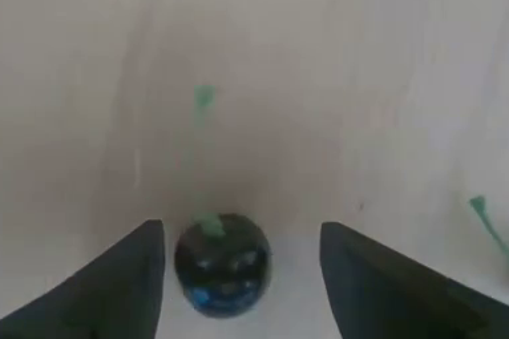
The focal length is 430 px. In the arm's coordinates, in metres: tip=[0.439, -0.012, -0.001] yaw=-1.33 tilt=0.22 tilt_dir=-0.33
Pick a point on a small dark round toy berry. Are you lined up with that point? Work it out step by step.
Small dark round toy berry: pixel (222, 263)
Spot straight below the gripper: (234, 247)
Offset right in the image ≈ -0.004 m
Offset up in the image ≈ -0.001 m
Image right, in the arm's axes = (cos(yaw), sin(yaw)) = (cos(-1.33), sin(-1.33)) = (0.238, -0.971)
Image up, in the arm's axes = (-sin(yaw), cos(yaw)) = (0.971, 0.238)
Move = offset right · image right + offset up · image up = -0.004 · (0.238, -0.971) + (-0.001) · (0.971, 0.238) = (-0.002, 0.004) m
Goal = tip + move = (0.439, -0.012) + (-0.002, 0.004) = (0.437, -0.008) m
Length of the move = √((-0.002)² + 0.004²) = 0.004 m
Lined up (within 0.02 m)? 0.004 < 0.02, so yes
